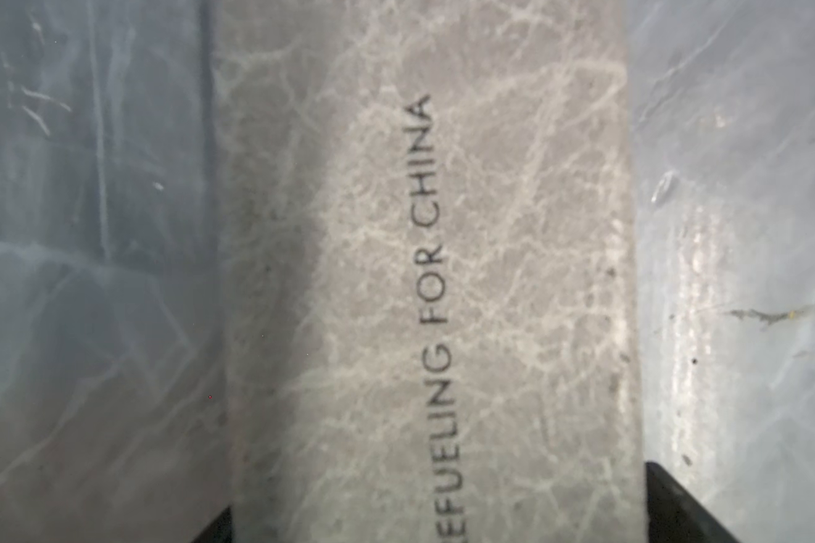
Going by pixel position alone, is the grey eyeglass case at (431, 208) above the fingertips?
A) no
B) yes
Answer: B) yes
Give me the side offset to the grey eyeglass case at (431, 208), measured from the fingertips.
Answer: 0.6 cm to the left
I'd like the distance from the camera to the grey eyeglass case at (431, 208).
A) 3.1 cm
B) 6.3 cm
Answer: B) 6.3 cm
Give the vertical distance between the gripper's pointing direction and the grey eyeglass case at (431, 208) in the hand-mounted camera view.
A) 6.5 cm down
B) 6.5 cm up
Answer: B) 6.5 cm up
